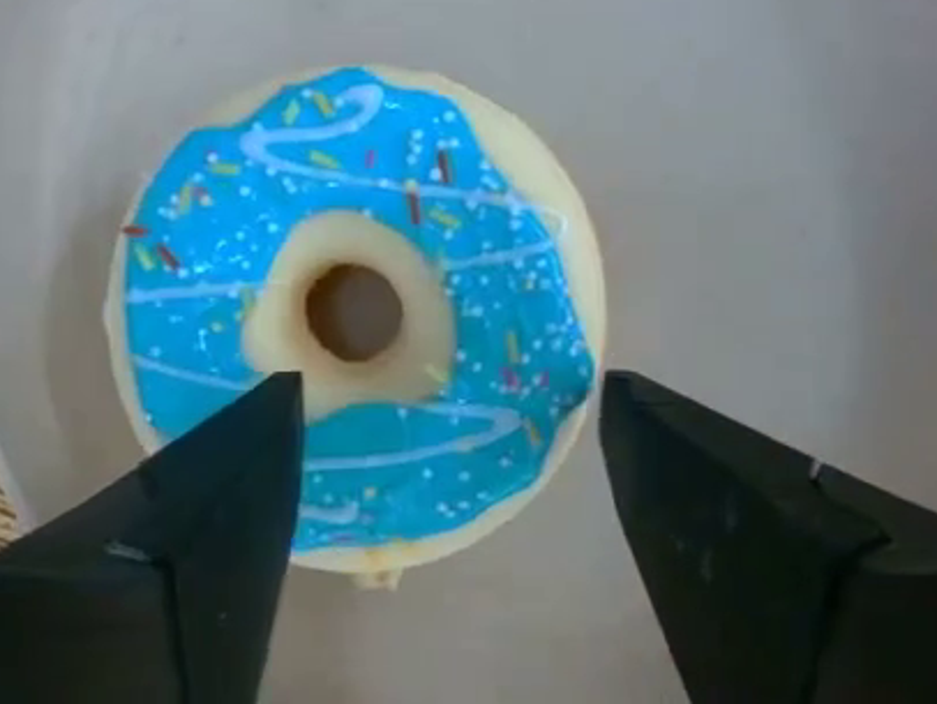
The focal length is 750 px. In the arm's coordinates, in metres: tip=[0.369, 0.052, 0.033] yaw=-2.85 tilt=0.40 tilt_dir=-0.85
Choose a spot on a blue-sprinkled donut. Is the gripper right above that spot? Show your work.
Blue-sprinkled donut: at (354, 312)
Going straight down, the gripper lands at: (472, 415)
Error right in the image ≈ -0.022 m
Error up in the image ≈ 0.015 m
Image right, in the arm's axes = (cos(yaw), sin(yaw)) = (cos(-2.85), sin(-2.85)) = (-0.958, -0.287)
Image up, in the arm's axes = (-sin(yaw), cos(yaw)) = (0.287, -0.958)
Move = error right × image right + error up × image up = -0.022 × (-0.958, -0.287) + 0.015 × (0.287, -0.958) = (0.025, -0.008) m
Goal = tip + move = (0.369, 0.052) + (0.025, -0.008) = (0.394, 0.044) m
Distance to move = √(0.025² + (-0.008)²) = 0.026 m
Lined up (within 0.02 m)? 0.026 ≥ 0.02, so no
